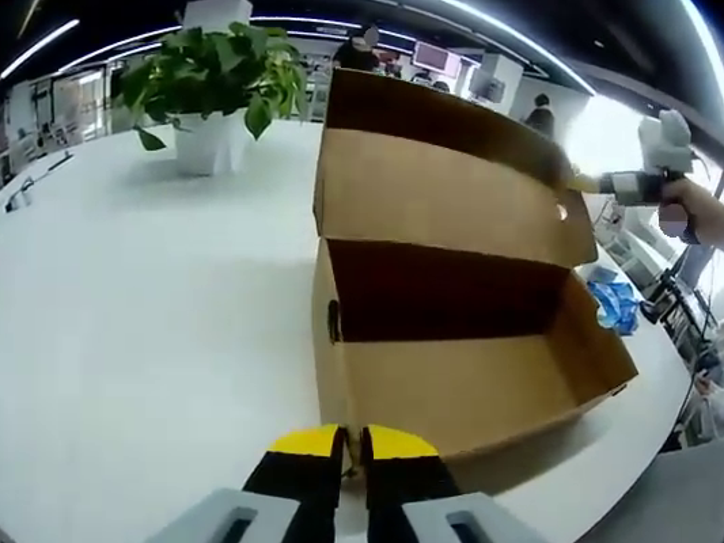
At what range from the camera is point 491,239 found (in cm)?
25.4

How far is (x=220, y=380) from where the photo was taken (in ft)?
0.63

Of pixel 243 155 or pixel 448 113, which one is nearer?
pixel 448 113

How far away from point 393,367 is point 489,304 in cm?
12.3

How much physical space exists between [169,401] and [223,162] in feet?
1.44

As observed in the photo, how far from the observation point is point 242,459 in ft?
0.49

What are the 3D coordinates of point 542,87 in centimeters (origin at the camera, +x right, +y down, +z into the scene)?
(361.3, -378.6, 401.0)

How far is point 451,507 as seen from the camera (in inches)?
1.94

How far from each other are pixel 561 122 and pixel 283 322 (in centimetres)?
597.4

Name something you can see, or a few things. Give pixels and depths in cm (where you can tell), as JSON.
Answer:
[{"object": "round white table", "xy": [110, 348]}, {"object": "brown cardboard box", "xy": [477, 395], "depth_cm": 21.6}, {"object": "leafy plant", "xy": [212, 76], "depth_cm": 30.5}]

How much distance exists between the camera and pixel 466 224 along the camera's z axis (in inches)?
9.76

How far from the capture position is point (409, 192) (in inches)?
9.43

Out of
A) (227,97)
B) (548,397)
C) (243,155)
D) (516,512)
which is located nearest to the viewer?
(516,512)

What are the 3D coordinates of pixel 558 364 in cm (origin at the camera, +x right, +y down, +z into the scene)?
(23.6, 10.5, 26.9)

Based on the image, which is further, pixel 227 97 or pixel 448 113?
pixel 227 97

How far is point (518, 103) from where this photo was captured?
178.02 inches

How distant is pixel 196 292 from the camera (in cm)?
25.3

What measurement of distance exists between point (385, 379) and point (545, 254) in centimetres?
22.4
